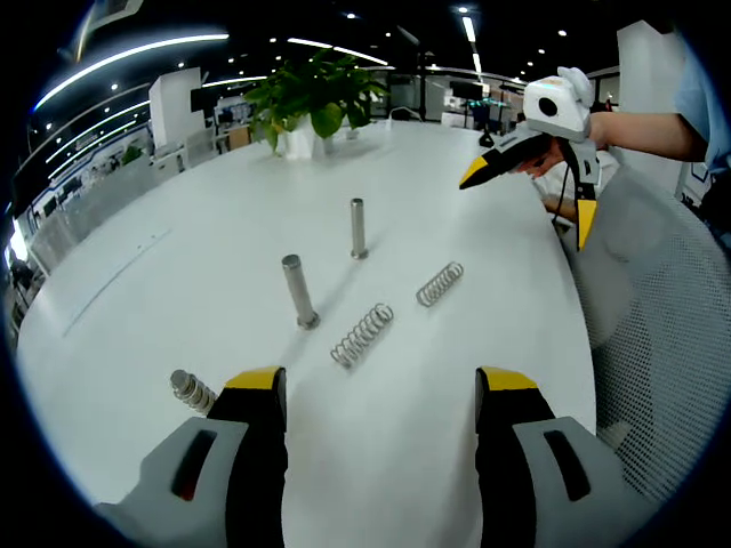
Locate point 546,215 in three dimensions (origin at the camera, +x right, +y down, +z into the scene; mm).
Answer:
(294, -88, 333)

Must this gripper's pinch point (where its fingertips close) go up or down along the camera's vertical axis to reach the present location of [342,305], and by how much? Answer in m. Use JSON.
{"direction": "up", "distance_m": 0.028}

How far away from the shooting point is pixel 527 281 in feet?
0.680

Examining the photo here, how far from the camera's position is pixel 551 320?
0.549 feet

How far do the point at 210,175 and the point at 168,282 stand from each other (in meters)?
0.544

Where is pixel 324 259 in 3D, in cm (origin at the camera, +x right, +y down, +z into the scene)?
(-5.0, -0.7, 23.5)

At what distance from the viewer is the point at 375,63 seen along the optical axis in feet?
14.447

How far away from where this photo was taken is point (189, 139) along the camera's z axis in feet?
6.263

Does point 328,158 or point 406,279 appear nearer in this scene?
point 406,279

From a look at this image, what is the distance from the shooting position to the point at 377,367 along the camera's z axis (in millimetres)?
147

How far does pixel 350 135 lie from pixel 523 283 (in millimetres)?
828

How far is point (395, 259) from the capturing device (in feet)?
0.769

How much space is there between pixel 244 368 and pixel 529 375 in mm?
199

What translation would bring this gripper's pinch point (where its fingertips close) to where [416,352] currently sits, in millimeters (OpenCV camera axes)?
(24, -1, 40)

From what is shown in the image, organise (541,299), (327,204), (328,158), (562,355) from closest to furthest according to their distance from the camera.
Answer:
(562,355)
(541,299)
(327,204)
(328,158)

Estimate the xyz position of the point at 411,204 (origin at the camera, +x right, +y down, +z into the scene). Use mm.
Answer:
(52, -88, 334)

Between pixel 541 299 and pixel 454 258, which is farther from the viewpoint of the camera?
pixel 454 258

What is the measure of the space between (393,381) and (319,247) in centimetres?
16.4

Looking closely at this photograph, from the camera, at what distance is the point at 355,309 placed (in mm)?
185

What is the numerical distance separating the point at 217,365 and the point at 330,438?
98mm

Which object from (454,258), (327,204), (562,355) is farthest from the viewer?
(327,204)

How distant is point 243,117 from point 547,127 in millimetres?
6350

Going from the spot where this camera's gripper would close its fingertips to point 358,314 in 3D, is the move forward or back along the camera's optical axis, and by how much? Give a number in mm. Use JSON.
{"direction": "forward", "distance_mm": 66}

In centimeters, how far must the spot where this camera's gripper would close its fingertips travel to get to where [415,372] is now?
3.6

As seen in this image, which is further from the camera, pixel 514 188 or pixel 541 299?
pixel 514 188

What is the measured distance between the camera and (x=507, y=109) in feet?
12.592

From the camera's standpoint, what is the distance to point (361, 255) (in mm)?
236
